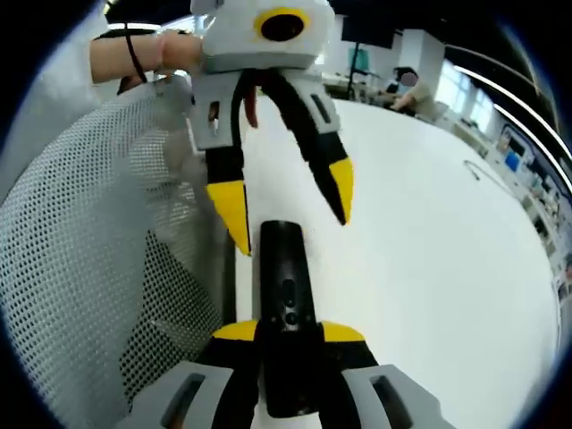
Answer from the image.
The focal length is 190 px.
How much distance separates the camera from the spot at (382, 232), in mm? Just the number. 182
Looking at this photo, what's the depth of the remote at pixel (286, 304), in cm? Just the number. 11.0
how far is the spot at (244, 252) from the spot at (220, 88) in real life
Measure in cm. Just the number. 10.0
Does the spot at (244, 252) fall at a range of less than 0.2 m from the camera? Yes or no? Yes
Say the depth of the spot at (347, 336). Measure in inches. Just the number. 3.1
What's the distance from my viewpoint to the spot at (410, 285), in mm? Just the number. 144
